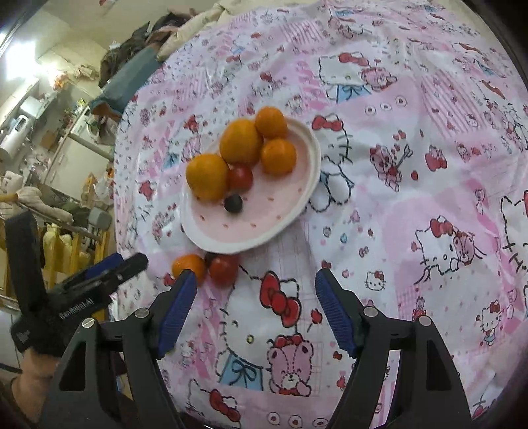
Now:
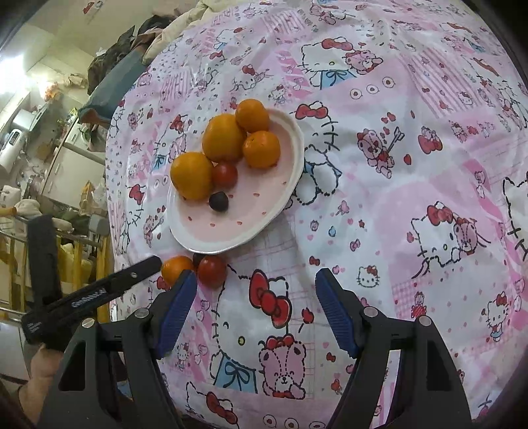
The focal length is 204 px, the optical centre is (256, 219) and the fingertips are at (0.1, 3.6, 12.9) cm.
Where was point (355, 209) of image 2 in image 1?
[365, 218]
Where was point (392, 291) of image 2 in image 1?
[396, 295]
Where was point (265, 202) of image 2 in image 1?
[280, 207]
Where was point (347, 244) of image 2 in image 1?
[357, 251]
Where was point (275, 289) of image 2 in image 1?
[286, 290]
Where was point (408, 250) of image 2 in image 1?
[411, 258]
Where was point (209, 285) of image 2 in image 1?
[219, 285]
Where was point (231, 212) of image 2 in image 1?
[245, 215]
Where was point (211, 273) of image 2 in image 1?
[223, 272]
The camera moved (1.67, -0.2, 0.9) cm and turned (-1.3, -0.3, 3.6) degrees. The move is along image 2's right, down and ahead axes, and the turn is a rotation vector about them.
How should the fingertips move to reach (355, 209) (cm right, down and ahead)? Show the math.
In image 1: (365, 218)
Lens distortion: too large to triangulate
Depth: about 15.8 cm
Right of the camera: about 8.4 cm
Down from the camera: about -0.9 cm
From the fingertips = (right, down, depth) - fingertips = (8.4, -0.9, 15.8) - (0.1, 3.6, 12.9) = (8.3, -4.5, 2.9) cm
Would closing now pinch that exact spot? no
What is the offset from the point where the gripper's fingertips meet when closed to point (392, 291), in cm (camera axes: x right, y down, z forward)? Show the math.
In image 1: (396, 295)
Lens distortion: too large to triangulate
Depth: about 11.6 cm
Right of the camera: about 9.9 cm
Down from the camera: about 5.2 cm
From the fingertips = (right, down, depth) - fingertips = (9.9, 5.2, 11.6) - (0.1, 3.6, 12.9) = (9.8, 1.6, -1.3) cm
Would closing now pinch that exact spot? no
